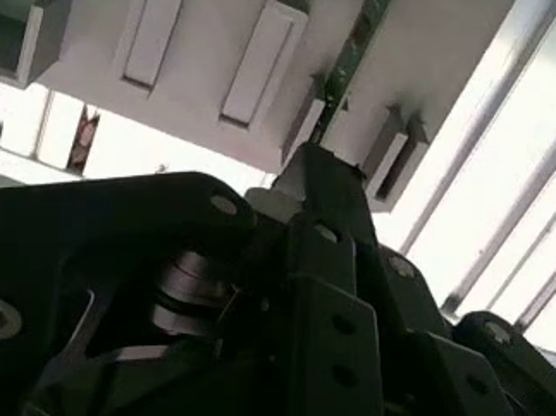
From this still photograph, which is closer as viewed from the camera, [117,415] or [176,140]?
[117,415]

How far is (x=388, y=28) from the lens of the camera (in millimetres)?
275

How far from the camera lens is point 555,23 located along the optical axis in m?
0.28

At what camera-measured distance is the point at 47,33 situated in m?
0.25

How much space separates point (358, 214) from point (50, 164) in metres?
0.21

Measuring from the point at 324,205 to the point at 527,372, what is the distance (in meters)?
0.05

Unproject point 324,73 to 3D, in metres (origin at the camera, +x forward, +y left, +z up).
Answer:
(0.284, -0.019, 0.056)

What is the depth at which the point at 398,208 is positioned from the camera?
1.063ft

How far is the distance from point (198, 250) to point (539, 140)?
0.779 feet

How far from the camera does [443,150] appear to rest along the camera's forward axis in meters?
0.31

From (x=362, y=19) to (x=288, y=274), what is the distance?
0.615 feet

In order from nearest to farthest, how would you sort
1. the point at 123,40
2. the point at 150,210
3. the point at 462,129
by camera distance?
the point at 150,210 < the point at 123,40 < the point at 462,129

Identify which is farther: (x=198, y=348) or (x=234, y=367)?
(x=198, y=348)

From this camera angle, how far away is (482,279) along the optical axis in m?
0.34

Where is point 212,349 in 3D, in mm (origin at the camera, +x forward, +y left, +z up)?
(112, 11, -23)

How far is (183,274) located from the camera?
11.0 centimetres

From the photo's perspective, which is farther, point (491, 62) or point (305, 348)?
point (491, 62)

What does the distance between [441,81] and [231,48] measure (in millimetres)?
88

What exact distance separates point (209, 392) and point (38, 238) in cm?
3.0

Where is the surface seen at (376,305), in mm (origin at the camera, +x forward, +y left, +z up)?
(120, -17, -17)

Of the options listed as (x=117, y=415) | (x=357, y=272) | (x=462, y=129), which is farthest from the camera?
(x=462, y=129)

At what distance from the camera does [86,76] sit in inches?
11.35

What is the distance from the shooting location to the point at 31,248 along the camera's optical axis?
0.09 metres
